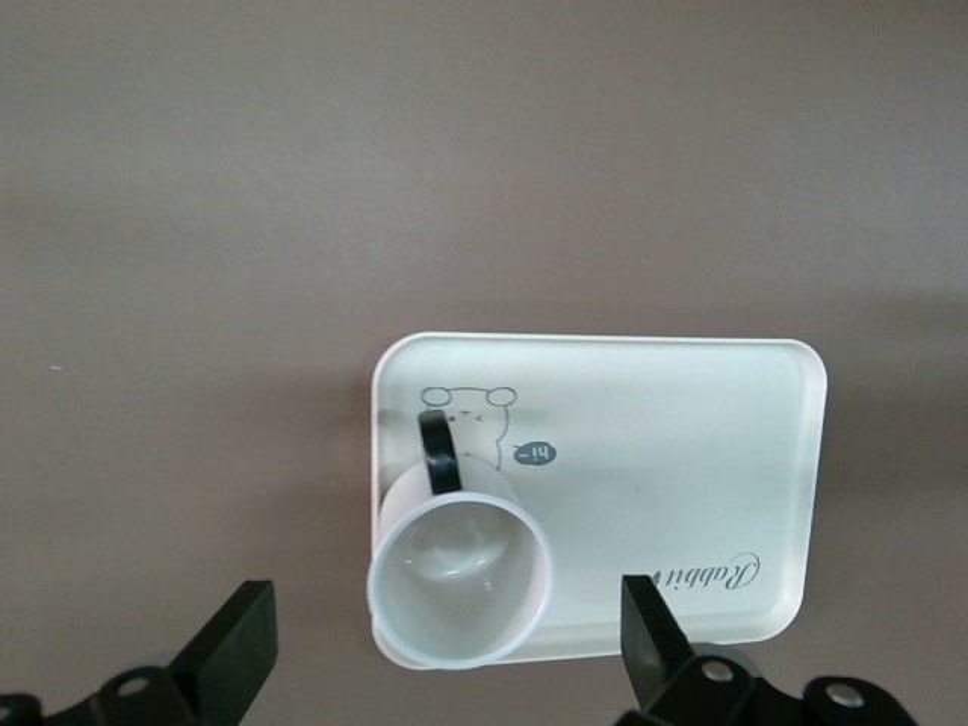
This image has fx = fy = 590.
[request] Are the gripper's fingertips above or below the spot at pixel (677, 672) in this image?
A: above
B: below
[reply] A
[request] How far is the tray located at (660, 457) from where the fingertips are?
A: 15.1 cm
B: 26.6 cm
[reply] B
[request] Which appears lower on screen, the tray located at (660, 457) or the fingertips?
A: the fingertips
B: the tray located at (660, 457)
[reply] A
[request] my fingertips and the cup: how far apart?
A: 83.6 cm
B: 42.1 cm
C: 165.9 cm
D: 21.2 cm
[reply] D
